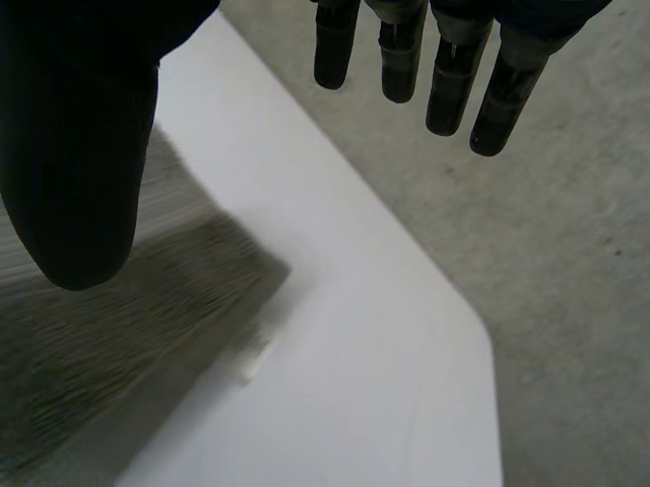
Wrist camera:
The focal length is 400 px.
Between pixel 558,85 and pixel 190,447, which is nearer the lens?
Pixel 190,447
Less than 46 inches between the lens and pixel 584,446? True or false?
True
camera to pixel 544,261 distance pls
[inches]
About 22.8 inches
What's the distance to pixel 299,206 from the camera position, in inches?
About 16.3 inches
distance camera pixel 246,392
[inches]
About 8.8 inches
